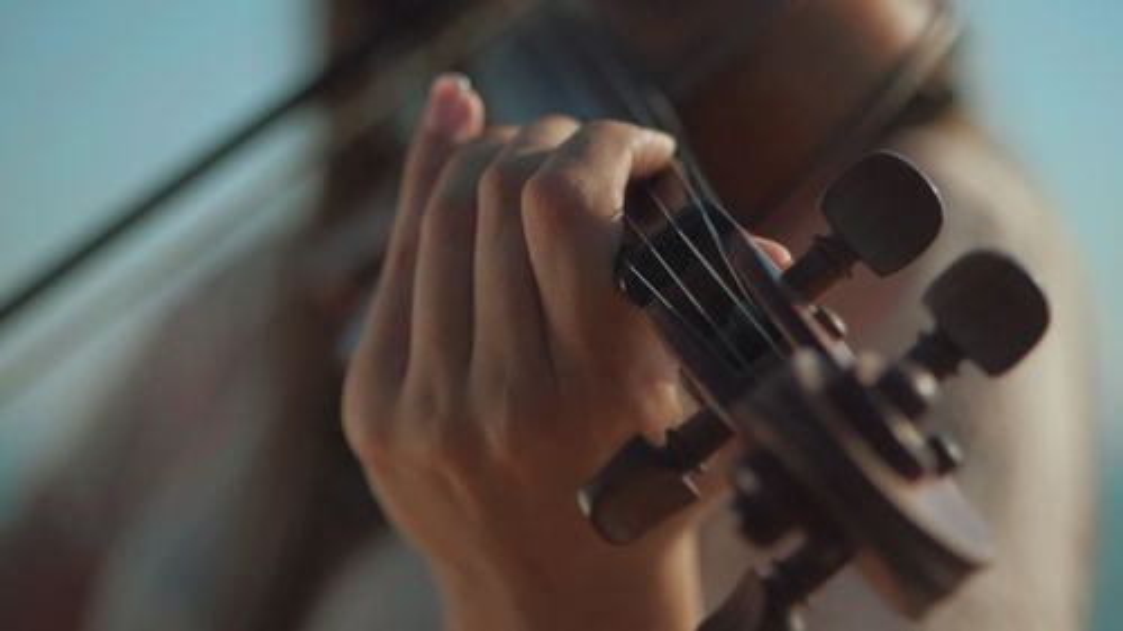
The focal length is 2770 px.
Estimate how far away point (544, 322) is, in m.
0.689
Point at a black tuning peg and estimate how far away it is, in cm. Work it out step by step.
Location: (971, 326)
Endpoints: (892, 400), (1027, 275)
Size in pixels = √((1027 - 892)² + (400 - 275)²) = 184 px
Physical size ≈ 3.5 cm
Depth = focal length × physical size / size in pixels = 2770 × 3.5 / 184 = 52.7 cm
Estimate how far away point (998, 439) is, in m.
0.775
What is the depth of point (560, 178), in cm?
67.4
